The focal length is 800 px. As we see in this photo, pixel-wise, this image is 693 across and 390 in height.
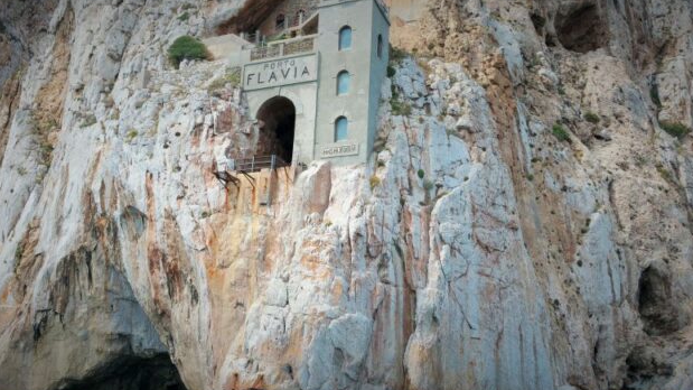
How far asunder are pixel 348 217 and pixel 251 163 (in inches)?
202

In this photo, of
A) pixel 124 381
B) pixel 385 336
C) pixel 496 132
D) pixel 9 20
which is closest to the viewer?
pixel 385 336

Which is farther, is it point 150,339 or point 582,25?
point 582,25

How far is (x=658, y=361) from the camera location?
101ft

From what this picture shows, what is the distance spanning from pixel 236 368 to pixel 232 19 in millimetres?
18152

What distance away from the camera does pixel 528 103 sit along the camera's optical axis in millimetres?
35380

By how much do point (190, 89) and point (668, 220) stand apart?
20844mm

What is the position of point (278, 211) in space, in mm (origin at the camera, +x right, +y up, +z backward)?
(-2525, -600, -29604)

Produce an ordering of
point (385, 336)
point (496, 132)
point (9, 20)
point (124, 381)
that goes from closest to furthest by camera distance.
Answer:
point (385, 336), point (496, 132), point (124, 381), point (9, 20)

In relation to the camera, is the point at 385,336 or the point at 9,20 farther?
the point at 9,20

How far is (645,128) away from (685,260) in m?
7.27

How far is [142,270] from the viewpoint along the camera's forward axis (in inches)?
1251

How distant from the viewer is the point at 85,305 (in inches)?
1354

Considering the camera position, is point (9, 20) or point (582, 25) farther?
point (9, 20)

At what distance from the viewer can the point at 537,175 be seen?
109ft

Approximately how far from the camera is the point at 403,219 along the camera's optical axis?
28659mm

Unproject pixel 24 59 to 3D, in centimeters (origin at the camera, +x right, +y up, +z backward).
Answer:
(-2350, 983, -5780)

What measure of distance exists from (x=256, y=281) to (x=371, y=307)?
4.35 metres

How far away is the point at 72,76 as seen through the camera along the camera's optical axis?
40.3 m

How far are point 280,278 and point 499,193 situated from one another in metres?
8.94

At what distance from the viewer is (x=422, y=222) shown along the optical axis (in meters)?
28.7

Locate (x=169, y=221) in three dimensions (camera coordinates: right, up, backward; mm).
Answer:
(-6818, -1014, -30744)

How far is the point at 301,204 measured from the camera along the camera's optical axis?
29.0 meters
